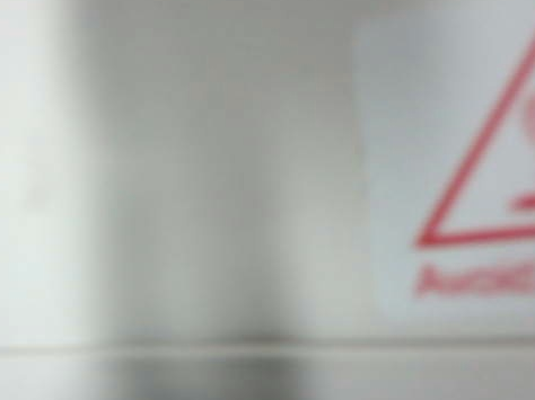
Prompt: What is the Euclidean distance from the gripper fingertips to the red warning triangle label seen at x=508, y=171?
Response: About 3.2in from the red warning triangle label seen at x=508, y=171.

